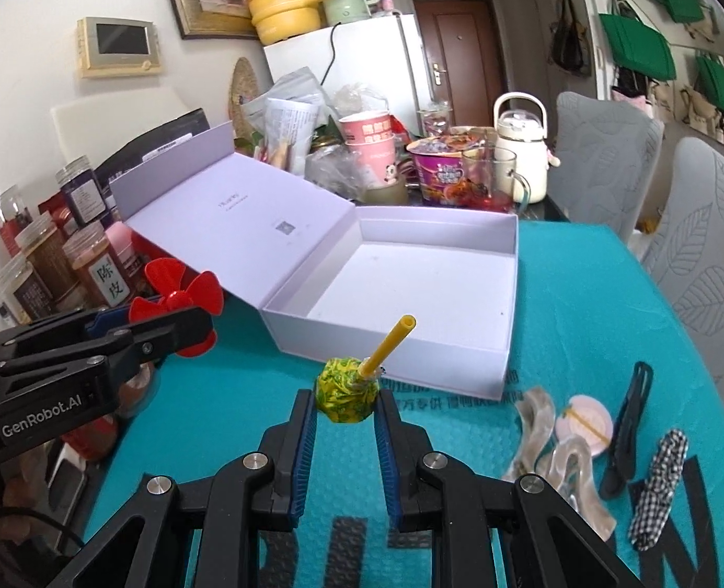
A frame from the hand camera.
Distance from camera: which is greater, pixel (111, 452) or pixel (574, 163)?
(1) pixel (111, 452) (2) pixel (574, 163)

2

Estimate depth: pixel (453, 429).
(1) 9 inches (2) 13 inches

1

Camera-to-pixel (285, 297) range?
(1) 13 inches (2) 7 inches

1

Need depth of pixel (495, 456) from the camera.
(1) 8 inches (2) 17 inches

1

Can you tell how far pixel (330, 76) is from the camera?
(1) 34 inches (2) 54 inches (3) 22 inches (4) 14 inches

1

